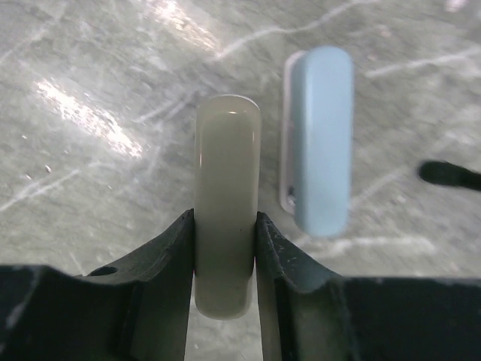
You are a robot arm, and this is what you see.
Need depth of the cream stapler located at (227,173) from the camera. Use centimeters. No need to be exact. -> approx. 12 centimeters
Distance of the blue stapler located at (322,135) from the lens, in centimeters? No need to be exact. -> approx. 16 centimeters
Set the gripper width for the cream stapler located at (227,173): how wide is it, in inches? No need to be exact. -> approx. 1 inch
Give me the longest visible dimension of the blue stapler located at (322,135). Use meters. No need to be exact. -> approx. 0.10 meters
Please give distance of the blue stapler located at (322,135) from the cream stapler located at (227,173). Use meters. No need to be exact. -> approx. 0.06 meters
